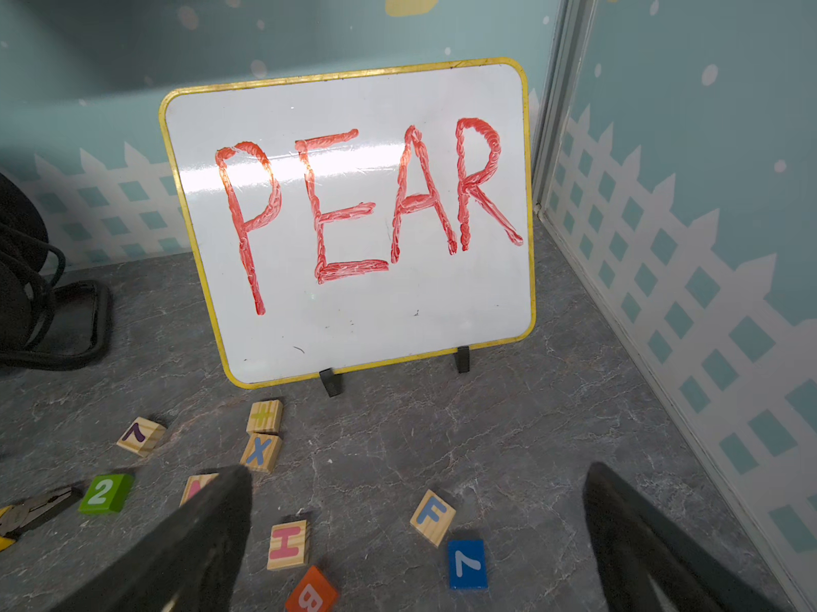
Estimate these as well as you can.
the whiteboard seen at 360,330 distance along gripper axis - 26.4 centimetres
